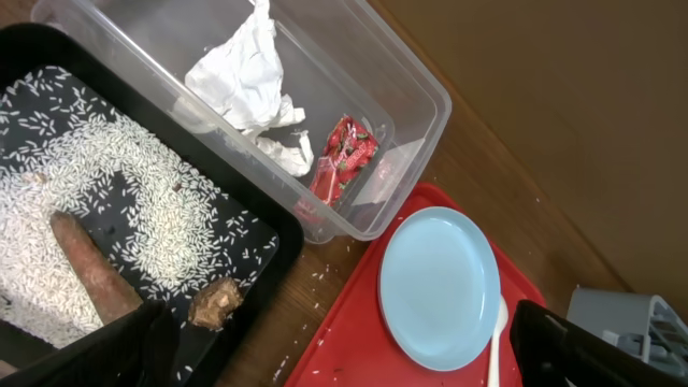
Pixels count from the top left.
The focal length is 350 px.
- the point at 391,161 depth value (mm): 356
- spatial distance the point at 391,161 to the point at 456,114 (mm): 203
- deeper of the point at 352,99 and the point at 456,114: point at 456,114
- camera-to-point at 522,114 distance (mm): 491
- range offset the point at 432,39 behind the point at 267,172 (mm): 204
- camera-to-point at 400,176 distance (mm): 312
